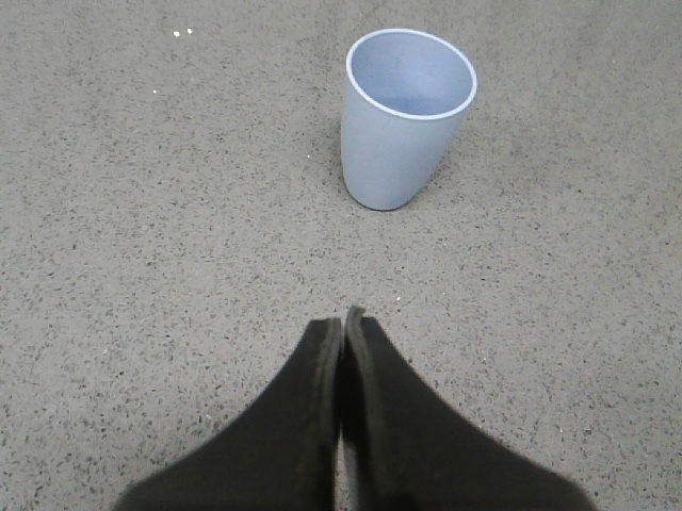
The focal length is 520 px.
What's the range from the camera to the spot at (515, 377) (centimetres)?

Estimated at 32.1 cm.

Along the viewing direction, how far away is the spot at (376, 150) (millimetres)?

It's roughly 315 mm from the lens.

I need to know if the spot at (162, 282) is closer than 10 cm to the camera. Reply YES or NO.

NO

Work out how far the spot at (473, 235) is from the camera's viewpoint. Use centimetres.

It's about 37.7 cm away.

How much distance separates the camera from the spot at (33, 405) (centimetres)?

I'd say 27.9 cm.

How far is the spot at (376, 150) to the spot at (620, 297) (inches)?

Looks like 7.9 in.

